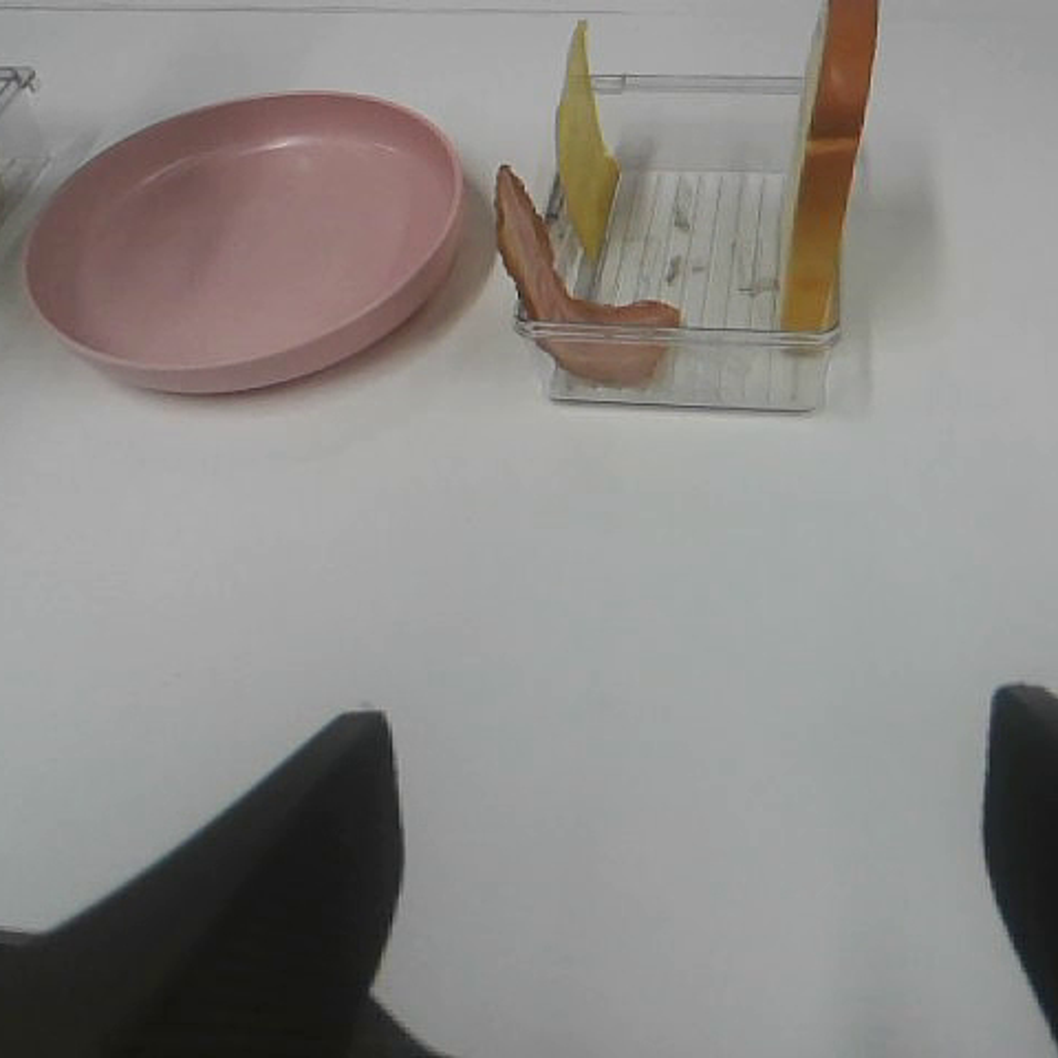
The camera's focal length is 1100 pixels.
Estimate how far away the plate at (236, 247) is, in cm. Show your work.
Actual size ≈ 19.9 cm
Opposite edges: (32, 297), (462, 190)
Size in pixels = sqrt((462 - 32)^2 + (297 - 190)^2) = 443 px
Depth = focal length * actual size / size in pixels = 1100 * 19.9 / 443 = 49.4 cm
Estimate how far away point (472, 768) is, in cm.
37.4
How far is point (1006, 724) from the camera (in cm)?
11.3
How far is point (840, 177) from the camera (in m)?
0.42
